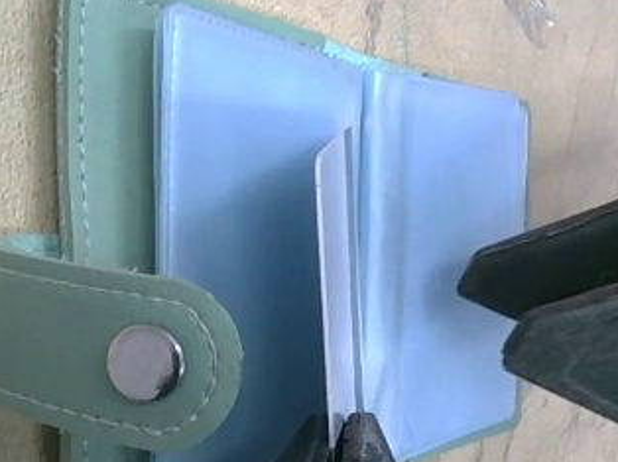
Operator: What's the camera's distance to the surface at 219,366 (mm)? Answer in JSON.
Robot: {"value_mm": 96}
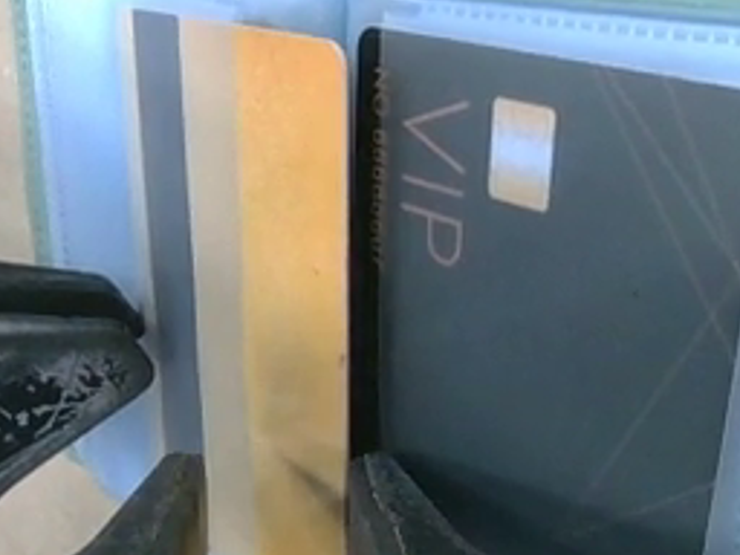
Operator: What's the camera's distance to the surface at 252,171 (mm)? Answer in JSON.
Robot: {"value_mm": 148}
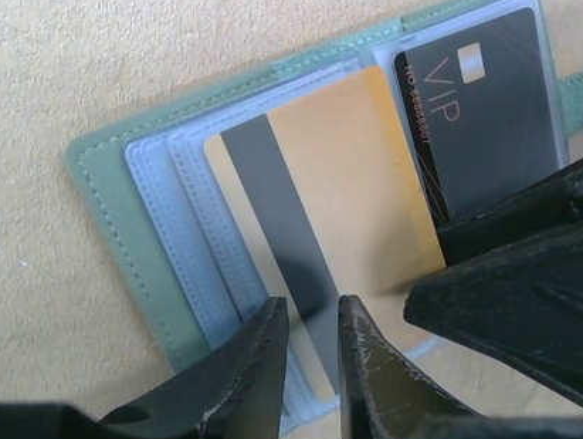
Operator: What's the camera's distance to the surface at 395,44 (mm)? Answer in JSON.
Robot: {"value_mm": 159}
